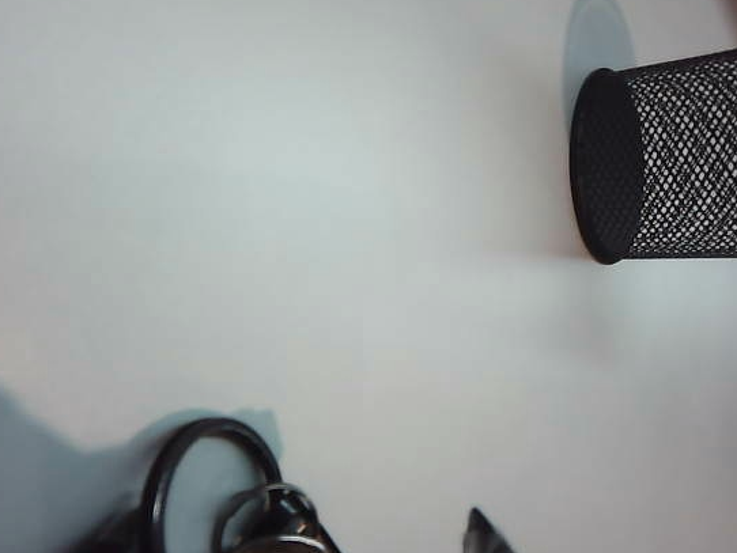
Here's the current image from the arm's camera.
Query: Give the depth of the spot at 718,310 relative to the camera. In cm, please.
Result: 45.5cm
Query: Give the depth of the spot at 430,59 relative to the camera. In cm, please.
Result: 16.7cm
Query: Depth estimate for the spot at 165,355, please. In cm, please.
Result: 10.7cm
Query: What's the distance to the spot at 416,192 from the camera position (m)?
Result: 0.164m
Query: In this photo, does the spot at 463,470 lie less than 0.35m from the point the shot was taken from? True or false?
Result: True
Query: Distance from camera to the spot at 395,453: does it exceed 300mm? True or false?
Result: False
